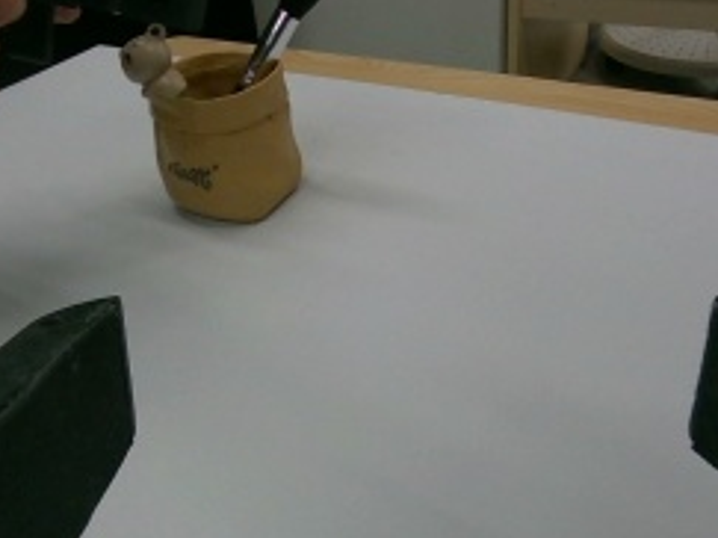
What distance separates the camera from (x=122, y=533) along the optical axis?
0.222 m

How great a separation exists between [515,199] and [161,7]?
20.7 cm

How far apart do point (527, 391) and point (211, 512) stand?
128 mm

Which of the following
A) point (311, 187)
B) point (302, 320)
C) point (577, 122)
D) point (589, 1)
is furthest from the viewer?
point (589, 1)

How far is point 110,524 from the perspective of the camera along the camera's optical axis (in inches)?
8.86

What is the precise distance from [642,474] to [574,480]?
0.075ft

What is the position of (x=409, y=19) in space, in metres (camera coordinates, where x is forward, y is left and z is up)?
(1.558, -0.121, 0.600)

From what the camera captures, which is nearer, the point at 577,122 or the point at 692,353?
the point at 692,353

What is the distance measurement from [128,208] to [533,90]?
0.324m

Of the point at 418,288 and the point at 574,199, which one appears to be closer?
the point at 418,288

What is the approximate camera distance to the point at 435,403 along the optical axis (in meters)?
0.253

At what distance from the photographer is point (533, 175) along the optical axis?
0.380m

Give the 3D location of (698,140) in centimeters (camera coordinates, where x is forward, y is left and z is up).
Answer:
(39.0, -20.5, 7.8)

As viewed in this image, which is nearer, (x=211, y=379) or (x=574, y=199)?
(x=211, y=379)

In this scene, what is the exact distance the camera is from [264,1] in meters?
1.616

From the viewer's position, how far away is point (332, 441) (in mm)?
244

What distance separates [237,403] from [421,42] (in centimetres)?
146.4

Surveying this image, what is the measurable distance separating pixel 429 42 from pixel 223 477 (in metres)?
1.494

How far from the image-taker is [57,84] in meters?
0.603

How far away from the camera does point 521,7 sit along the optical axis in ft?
4.900

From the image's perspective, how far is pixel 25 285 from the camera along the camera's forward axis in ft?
1.144

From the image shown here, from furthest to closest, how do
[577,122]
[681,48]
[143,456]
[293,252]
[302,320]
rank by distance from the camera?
[681,48]
[577,122]
[293,252]
[302,320]
[143,456]

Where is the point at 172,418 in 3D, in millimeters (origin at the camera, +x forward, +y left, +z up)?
(261, 76, -61)
